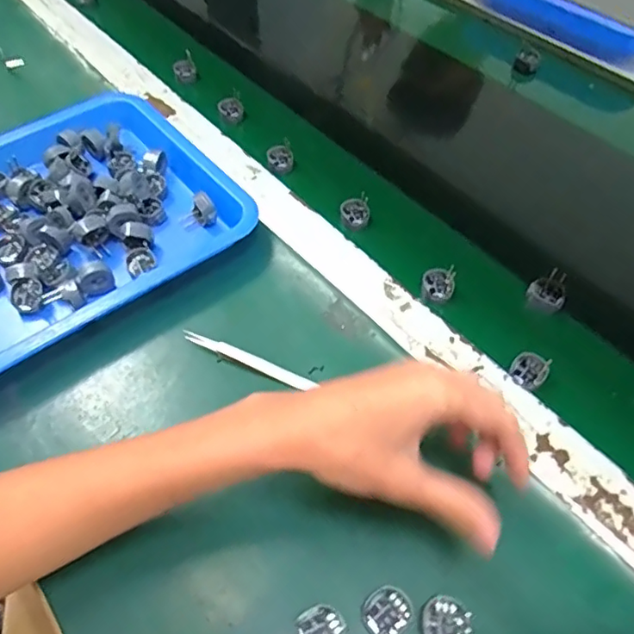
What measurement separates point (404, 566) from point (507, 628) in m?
0.065

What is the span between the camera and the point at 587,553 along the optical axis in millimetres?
347

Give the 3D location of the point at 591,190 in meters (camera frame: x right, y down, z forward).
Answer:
(0.512, -0.234, 1.105)

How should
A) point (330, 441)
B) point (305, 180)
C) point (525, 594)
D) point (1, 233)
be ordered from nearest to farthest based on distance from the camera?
point (330, 441) → point (525, 594) → point (1, 233) → point (305, 180)

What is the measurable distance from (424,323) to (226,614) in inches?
10.20

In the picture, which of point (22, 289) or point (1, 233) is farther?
point (1, 233)

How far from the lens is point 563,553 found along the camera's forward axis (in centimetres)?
34.6

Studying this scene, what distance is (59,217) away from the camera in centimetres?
49.3

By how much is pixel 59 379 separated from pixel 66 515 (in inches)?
6.62

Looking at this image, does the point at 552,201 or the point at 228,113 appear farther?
the point at 552,201

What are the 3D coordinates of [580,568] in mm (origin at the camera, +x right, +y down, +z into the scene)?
(158, 152, 342)

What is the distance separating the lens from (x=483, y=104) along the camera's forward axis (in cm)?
132.6

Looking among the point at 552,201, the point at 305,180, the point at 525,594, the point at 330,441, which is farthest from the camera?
the point at 552,201

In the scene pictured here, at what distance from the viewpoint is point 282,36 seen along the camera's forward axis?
1386mm

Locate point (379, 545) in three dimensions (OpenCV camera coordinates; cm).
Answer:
(3.9, 14.5, 35.2)

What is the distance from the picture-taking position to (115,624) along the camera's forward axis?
1.027 ft

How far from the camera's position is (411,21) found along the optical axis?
4.374 ft

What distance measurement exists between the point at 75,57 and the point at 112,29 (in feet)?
0.547

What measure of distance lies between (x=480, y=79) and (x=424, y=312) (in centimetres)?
102.2

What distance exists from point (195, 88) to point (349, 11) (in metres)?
0.892

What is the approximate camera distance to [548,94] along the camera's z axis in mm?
716

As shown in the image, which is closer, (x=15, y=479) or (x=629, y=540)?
(x=15, y=479)

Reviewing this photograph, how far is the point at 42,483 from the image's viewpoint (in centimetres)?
29.3
